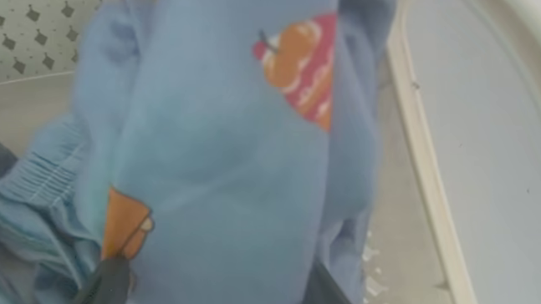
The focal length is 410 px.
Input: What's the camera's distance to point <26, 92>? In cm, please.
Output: Somewhere near 19.5 centimeters.
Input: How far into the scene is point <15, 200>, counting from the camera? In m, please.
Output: 0.150 meters.
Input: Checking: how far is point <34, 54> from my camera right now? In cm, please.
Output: About 18.1 centimeters.
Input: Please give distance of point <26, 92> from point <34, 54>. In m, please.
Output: 0.024 meters or so.
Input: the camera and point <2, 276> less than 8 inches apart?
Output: yes
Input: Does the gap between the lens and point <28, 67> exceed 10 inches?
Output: no
